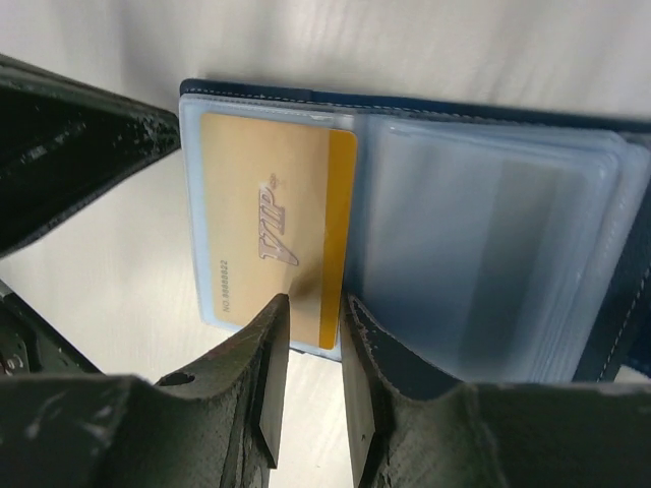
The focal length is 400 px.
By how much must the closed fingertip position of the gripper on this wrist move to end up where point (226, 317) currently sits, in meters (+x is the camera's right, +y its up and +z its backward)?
(-0.038, -0.010, -0.020)

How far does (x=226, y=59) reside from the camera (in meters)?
0.145

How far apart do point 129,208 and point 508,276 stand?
185 millimetres

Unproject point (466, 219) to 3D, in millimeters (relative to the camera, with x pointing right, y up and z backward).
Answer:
(38, 8, -108)

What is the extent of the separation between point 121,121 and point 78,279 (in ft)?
0.543

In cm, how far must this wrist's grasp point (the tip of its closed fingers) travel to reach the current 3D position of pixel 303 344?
2.0

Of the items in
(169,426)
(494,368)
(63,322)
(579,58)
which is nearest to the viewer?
(169,426)

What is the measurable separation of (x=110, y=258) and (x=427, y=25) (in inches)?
8.35

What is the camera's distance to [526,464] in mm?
30

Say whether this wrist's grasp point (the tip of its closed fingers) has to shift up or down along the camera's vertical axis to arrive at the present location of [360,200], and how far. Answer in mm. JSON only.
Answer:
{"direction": "up", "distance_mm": 34}

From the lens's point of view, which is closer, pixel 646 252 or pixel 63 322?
pixel 646 252

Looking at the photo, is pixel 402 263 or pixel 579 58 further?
pixel 402 263

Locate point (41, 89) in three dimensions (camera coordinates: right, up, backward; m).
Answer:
(-0.091, 0.050, -0.126)

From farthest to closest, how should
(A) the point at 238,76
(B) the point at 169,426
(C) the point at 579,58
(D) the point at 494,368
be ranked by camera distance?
(A) the point at 238,76 → (D) the point at 494,368 → (C) the point at 579,58 → (B) the point at 169,426

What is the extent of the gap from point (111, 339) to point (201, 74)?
0.200 metres

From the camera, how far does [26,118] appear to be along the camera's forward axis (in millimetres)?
127

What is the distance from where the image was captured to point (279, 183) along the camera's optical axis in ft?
0.433

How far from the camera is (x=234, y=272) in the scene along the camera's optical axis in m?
0.156

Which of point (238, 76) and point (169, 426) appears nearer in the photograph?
point (169, 426)

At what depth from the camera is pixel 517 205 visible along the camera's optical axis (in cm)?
10.1

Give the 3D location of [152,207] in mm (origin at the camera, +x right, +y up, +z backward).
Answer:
(-86, 20, -198)

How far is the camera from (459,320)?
0.120 m

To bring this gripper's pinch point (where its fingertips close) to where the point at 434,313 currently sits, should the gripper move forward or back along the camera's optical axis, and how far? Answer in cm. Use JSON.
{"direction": "back", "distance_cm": 2.6}

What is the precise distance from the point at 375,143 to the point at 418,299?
0.162ft

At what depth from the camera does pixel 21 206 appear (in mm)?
137

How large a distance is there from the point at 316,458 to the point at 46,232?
15.7 centimetres

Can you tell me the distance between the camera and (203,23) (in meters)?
0.145
